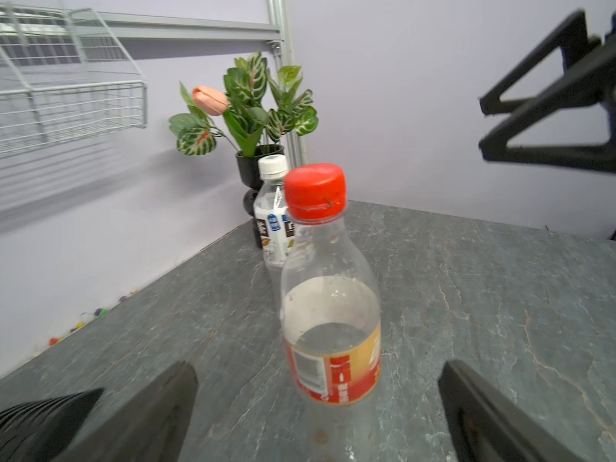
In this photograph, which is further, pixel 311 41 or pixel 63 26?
pixel 311 41

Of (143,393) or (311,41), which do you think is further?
(311,41)

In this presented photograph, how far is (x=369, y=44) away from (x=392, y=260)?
0.45 metres

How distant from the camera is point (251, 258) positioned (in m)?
0.52

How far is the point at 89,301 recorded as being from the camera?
18.08 inches

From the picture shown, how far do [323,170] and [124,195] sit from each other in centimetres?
49.2

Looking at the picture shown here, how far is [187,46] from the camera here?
1.661ft

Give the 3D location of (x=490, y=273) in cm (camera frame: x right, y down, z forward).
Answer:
(28.1, 6.1, 39.4)

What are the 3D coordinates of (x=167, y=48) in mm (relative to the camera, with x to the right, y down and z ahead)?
(-258, -315, 479)

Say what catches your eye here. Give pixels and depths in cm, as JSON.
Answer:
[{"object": "red cap", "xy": [315, 191], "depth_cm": 11.4}]

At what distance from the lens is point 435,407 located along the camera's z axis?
25.4 cm

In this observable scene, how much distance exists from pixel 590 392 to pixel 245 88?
53.7 centimetres

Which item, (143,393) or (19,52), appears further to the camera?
(19,52)

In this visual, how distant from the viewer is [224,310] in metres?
0.41

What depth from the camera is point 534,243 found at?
1.443ft

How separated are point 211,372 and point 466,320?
32.5cm

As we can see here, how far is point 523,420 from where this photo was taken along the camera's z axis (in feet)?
0.20

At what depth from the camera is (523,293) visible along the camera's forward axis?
0.35m
